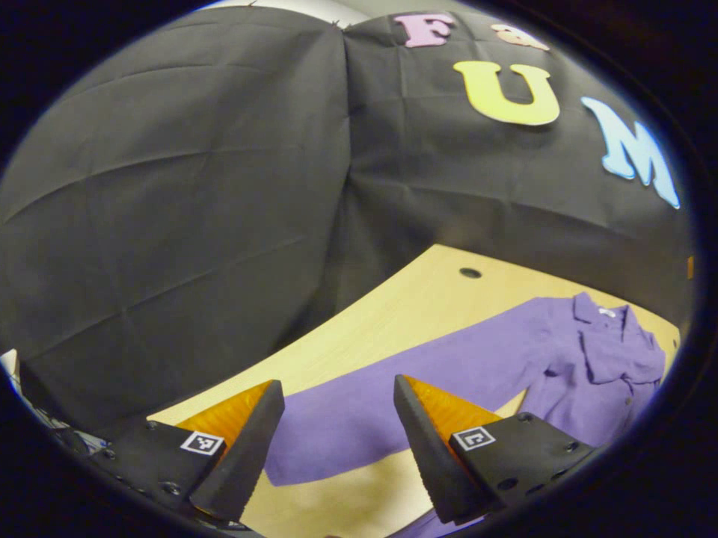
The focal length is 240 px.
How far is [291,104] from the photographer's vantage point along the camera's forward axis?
0.657 m

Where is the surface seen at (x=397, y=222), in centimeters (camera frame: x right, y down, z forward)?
(14.6, -19.9, 87.5)

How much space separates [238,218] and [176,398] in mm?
780

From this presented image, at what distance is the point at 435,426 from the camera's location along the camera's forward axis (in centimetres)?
8.1

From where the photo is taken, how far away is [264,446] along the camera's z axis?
8.0 centimetres

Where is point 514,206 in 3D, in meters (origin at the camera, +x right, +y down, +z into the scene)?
(0.462, -0.208, 0.574)

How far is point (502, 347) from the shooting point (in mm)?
287

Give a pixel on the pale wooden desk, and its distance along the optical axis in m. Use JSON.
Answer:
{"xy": [381, 313], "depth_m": 0.380}

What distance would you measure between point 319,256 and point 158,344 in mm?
711

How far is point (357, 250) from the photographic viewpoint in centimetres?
103.5

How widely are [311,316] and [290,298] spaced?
163mm

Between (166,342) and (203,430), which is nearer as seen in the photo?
(203,430)

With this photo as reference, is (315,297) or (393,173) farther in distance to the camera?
(315,297)

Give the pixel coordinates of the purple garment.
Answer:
[594, 359]

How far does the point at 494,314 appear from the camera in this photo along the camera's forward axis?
37.0cm

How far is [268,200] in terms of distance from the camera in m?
0.731

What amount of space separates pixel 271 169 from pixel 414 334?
717 mm

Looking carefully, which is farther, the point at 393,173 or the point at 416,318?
the point at 393,173

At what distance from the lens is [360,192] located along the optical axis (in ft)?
3.070
